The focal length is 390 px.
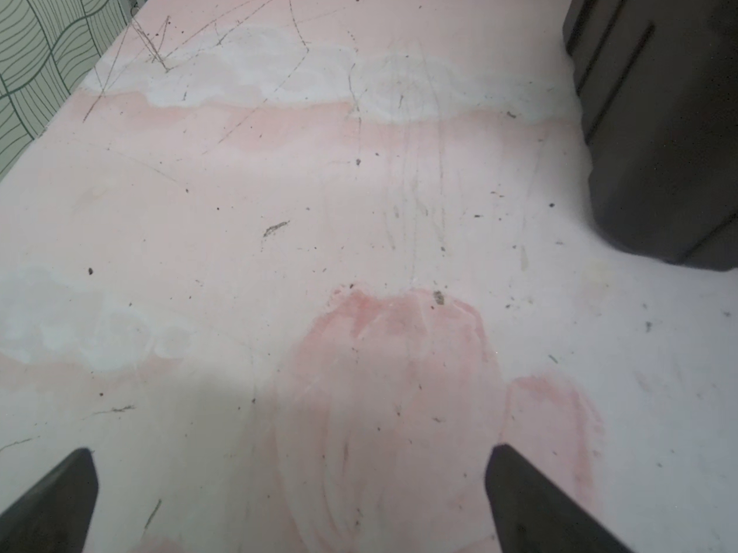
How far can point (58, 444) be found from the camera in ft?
0.439

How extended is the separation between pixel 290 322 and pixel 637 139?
0.150 m

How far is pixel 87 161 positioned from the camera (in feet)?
0.689

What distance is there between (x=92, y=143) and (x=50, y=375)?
14.6cm

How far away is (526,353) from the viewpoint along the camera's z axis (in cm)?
16.9

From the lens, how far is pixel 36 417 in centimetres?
13.7

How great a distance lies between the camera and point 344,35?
28.9 centimetres

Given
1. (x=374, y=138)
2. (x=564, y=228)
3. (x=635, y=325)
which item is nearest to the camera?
(x=635, y=325)

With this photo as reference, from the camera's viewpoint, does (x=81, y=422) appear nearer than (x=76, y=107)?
Yes

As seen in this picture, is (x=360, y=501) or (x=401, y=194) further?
(x=401, y=194)

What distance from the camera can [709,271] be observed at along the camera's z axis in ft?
0.639

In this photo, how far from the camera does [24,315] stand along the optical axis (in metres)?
0.158

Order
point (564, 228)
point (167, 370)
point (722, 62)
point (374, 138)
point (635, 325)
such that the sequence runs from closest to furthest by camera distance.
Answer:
point (722, 62) → point (167, 370) → point (635, 325) → point (564, 228) → point (374, 138)

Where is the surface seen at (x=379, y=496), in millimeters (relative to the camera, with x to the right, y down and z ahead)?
(2, 68, 138)

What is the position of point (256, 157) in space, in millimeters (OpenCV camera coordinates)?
(-67, -65, 217)

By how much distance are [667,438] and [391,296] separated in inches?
3.94

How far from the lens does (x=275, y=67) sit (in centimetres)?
26.5

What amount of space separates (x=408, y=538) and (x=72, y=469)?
101 millimetres

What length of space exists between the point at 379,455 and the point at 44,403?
13.4cm

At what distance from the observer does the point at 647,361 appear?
172 mm

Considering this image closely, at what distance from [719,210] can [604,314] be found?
0.160 ft

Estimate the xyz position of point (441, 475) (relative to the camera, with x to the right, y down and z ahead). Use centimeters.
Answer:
(2.2, 6.2, 14.4)

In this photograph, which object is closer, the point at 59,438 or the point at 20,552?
the point at 20,552
